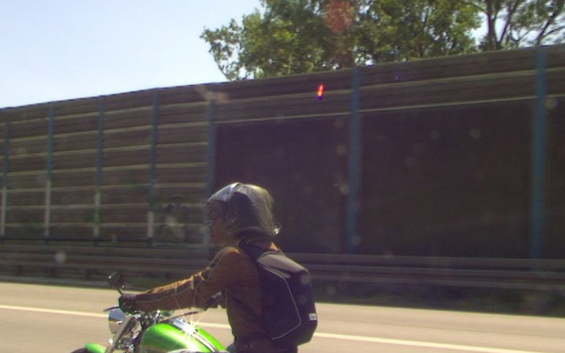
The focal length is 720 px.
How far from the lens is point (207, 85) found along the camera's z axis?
18.7 metres

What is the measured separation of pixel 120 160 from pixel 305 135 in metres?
5.91

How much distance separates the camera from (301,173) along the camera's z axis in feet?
55.3

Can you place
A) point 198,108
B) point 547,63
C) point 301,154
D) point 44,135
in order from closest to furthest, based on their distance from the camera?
point 547,63, point 301,154, point 198,108, point 44,135

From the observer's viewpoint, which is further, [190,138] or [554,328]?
[190,138]

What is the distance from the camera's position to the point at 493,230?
14.4 meters

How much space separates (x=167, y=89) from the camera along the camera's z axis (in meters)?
19.3

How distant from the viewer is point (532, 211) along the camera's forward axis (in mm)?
14109

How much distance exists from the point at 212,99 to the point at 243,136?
1.44 meters

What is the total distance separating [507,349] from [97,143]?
47.9 feet

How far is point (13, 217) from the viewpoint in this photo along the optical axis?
72.4ft

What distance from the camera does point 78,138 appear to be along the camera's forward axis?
20837mm

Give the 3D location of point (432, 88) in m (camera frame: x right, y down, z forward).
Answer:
(3.20, -1.79, 15.45)

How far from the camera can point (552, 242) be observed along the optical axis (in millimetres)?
13852

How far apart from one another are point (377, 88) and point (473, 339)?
786 centimetres

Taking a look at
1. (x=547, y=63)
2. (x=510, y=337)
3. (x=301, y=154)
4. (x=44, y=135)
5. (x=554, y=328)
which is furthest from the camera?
(x=44, y=135)

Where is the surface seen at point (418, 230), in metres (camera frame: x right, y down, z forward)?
(2.90, 1.11, 15.24)

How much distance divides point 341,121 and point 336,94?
672mm

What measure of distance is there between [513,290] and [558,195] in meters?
2.14

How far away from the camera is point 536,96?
14307 millimetres

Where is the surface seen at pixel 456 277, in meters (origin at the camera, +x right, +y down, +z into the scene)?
(3.26, 1.82, 13.42)

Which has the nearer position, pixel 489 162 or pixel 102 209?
pixel 489 162

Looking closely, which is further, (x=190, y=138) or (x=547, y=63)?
(x=190, y=138)
